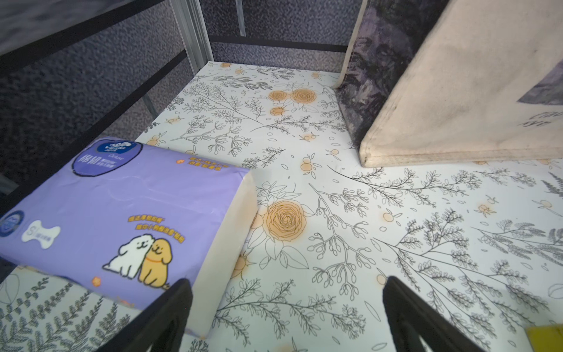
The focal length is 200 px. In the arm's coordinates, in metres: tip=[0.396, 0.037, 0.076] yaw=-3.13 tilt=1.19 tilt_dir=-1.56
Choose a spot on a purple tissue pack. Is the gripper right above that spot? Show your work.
Purple tissue pack: pixel (139, 218)
Going straight down, the gripper lands at: (284, 311)
Gap right in the image ≈ -0.086 m
Gap up in the image ≈ 0.035 m
Image right, in the arm's axes = (cos(yaw), sin(yaw)) = (cos(-3.13), sin(-3.13)) = (-1.000, -0.012)
Image up, in the arm's axes = (-sin(yaw), cos(yaw)) = (0.012, -1.000)
Move = gap right × image right + gap up × image up = -0.086 × (-1.000, -0.012) + 0.035 × (0.012, -1.000) = (0.086, -0.034) m
New position = tip + move = (0.396, 0.037) + (0.086, -0.034) = (0.482, 0.003) m
Length of the move = √(0.086² + (-0.034)²) = 0.092 m
Lined up (within 0.02 m)? 0.092 ≥ 0.02, so no
